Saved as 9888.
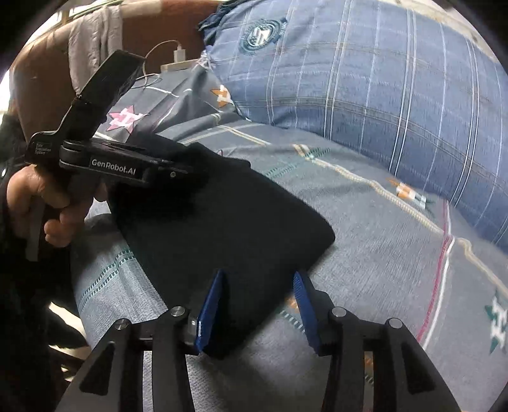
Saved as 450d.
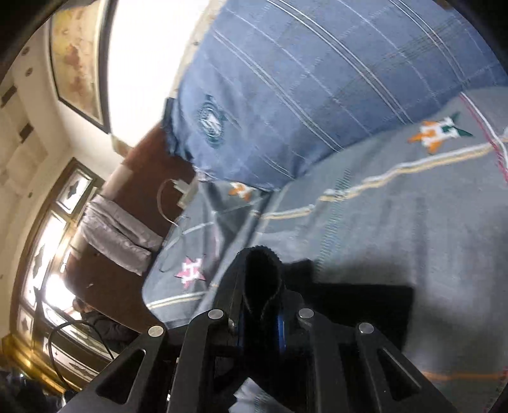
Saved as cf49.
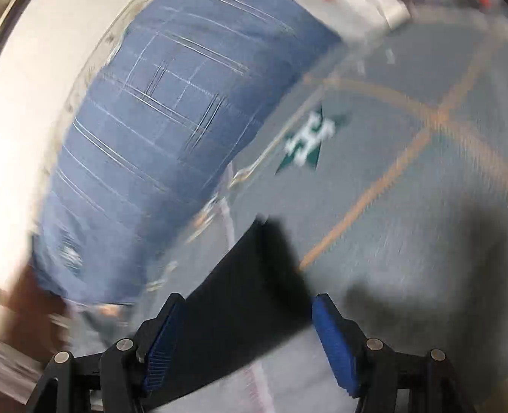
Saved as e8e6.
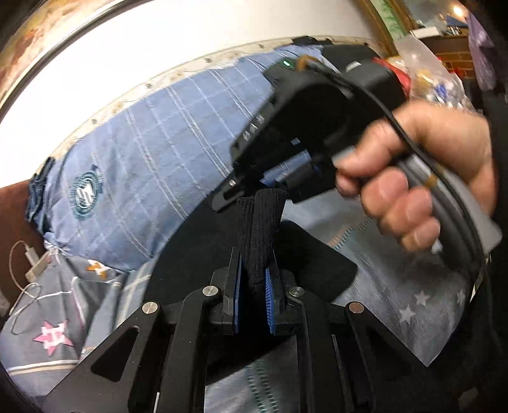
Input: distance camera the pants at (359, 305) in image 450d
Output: 14.2 centimeters.
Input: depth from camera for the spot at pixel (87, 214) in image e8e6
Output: 40.2 centimeters.
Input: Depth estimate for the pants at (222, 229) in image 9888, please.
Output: 15.1 centimeters.
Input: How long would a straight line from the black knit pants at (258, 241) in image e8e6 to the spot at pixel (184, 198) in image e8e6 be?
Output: 41.0 centimeters.
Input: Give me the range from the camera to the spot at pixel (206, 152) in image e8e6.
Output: 48.3 centimeters.
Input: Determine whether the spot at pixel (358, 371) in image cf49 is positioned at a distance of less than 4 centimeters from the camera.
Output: No.
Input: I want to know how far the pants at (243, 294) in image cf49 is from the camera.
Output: 20.1 centimeters.
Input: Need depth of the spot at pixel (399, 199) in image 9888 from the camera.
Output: 21.3 centimeters.
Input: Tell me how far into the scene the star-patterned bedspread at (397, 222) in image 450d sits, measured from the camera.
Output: 15.3 centimeters.
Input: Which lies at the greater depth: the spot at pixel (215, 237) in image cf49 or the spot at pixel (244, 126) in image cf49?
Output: The spot at pixel (244, 126) in image cf49.
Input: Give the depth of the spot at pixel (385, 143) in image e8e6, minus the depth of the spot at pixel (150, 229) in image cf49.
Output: -44.7 centimeters.
